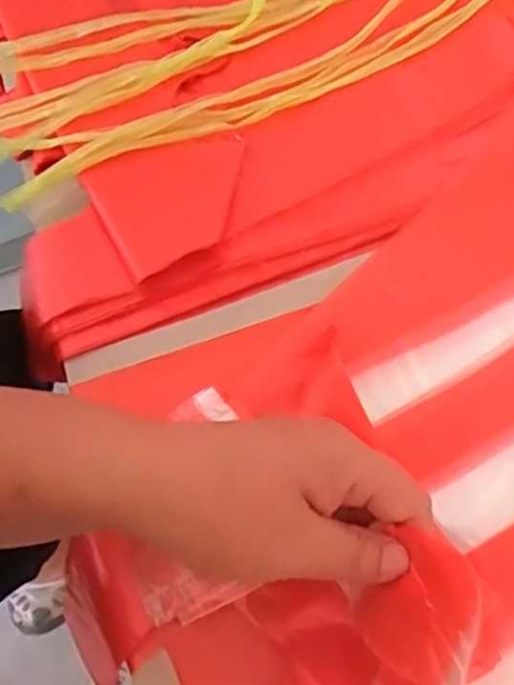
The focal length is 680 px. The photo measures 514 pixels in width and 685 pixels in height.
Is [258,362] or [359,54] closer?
[258,362]

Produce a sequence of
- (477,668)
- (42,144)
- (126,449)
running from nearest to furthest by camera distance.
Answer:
(126,449) → (477,668) → (42,144)

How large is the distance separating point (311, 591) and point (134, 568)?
9.1 cm

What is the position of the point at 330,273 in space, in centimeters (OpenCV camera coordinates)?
(4.9, -4.5, 44.3)

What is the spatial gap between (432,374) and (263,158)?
0.193 meters

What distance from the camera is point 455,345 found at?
0.390 m

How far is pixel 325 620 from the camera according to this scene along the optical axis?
35.7 centimetres

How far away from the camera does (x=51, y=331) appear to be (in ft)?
1.416

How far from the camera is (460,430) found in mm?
371

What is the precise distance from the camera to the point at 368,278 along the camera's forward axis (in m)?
0.422

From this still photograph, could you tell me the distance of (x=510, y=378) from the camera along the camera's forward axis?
0.375 meters

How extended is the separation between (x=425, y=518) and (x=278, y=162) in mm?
270

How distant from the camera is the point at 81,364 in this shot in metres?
0.429

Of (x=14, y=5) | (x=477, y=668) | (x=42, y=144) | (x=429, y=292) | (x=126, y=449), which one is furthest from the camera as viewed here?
(x=14, y=5)

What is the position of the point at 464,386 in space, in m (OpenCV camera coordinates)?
(0.117, 0.025, 0.379)

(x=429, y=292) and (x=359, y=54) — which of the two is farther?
(x=359, y=54)

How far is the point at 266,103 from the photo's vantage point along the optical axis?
48.5cm

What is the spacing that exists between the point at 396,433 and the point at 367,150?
0.681ft

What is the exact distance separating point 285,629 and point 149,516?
0.126 metres

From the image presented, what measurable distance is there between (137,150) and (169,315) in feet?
0.406

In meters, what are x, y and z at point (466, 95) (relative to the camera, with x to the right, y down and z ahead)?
(0.156, -0.183, 0.479)

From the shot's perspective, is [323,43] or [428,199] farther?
[323,43]

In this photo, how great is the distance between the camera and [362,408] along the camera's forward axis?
1.245 feet
